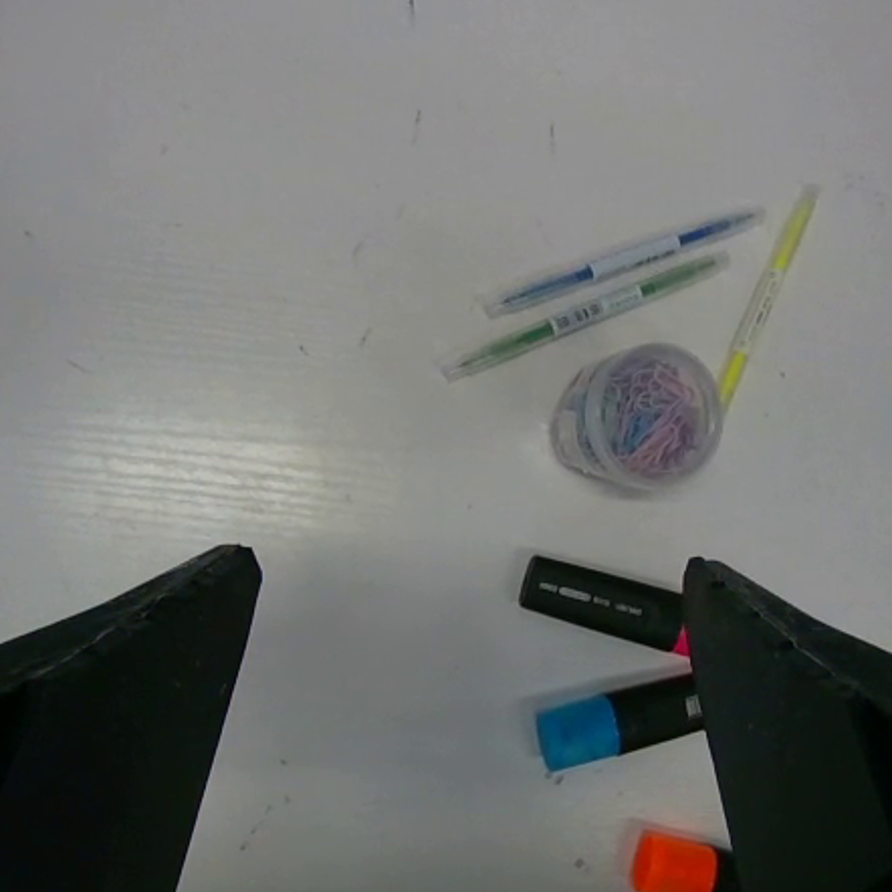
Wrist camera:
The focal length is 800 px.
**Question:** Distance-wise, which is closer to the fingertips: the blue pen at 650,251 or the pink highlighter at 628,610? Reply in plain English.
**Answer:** In the comparison of the blue pen at 650,251 and the pink highlighter at 628,610, the gripper's nearest is the pink highlighter.

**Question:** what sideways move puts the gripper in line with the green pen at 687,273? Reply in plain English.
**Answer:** To line the gripper up with the green pen at 687,273, it needs to move 0.097 meters right.

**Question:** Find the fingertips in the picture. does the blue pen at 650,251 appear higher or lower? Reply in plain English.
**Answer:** The blue pen at 650,251 is higher in the picture.

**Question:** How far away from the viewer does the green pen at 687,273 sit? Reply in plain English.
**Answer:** The estimated depth of the green pen at 687,273 from the camera is 0.386 meters.

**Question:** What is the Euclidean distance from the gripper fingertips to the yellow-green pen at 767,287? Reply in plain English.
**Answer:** The yellow-green pen at 767,287 sits 0.307 meters from the gripper's fingertips.

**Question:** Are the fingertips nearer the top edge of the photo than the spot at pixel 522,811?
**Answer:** Yes.

